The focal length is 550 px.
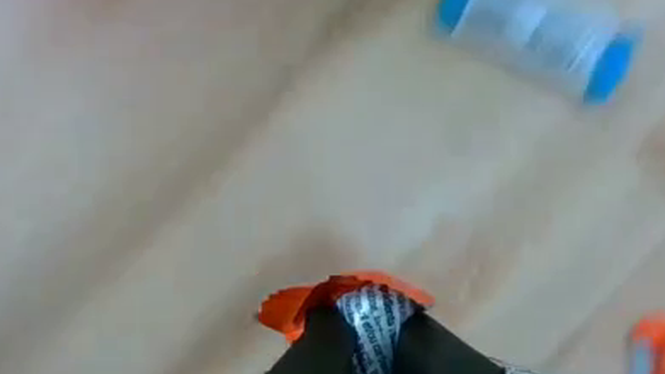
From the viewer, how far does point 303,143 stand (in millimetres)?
272

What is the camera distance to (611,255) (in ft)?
0.907

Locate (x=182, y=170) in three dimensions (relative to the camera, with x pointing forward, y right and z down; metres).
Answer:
(0.267, -0.073, -0.008)

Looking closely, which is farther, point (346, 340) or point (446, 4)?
point (446, 4)

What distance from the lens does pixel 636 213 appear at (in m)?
0.279

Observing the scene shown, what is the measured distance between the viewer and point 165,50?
27.1 centimetres

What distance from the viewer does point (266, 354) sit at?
26.1 cm

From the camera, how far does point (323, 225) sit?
269 millimetres

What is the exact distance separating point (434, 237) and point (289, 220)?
71mm

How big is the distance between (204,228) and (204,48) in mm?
88

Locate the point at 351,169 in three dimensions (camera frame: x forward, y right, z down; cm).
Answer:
(27.2, 0.9, -0.8)

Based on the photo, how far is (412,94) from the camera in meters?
0.278

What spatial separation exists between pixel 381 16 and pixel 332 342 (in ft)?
0.736

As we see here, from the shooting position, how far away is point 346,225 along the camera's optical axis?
26.9 cm

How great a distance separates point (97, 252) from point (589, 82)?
253 mm

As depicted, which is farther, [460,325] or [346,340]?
[460,325]

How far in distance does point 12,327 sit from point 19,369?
2.1 centimetres

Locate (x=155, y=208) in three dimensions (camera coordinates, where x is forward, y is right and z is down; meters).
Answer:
(0.264, -0.086, 0.010)

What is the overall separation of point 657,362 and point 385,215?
155 mm

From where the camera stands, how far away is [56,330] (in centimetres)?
25.5

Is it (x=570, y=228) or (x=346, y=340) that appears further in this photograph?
(x=570, y=228)
